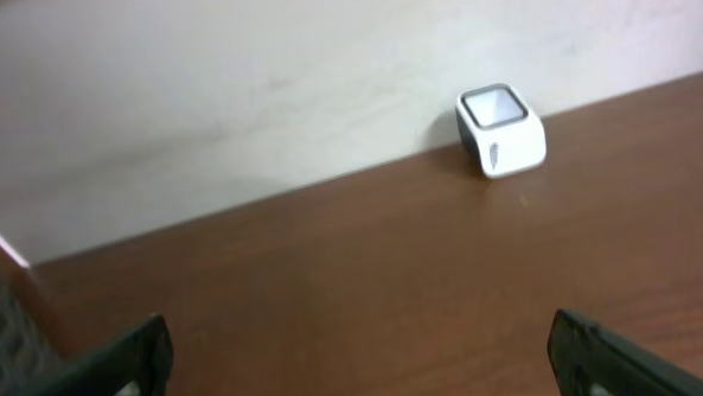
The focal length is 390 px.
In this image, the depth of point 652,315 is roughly 0.303 metres.
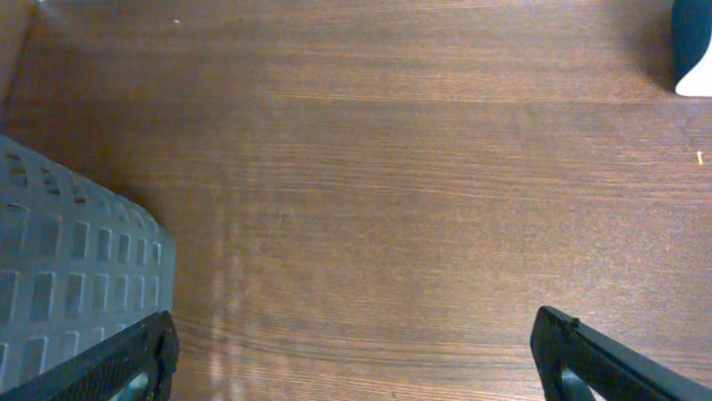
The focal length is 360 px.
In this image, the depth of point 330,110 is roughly 0.406 metres.
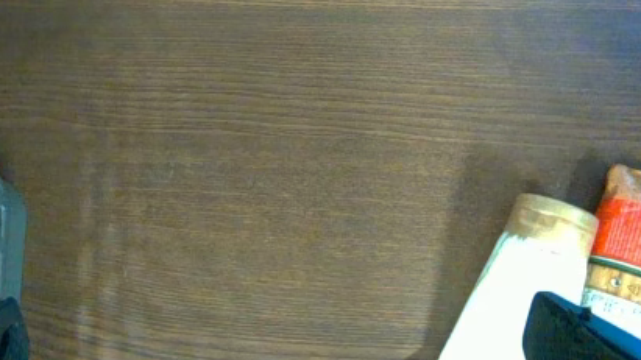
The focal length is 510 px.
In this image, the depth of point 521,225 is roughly 0.332 metres.
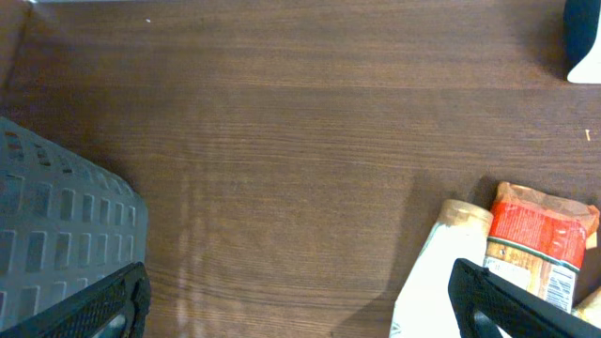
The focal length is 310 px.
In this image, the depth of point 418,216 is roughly 0.351 metres.
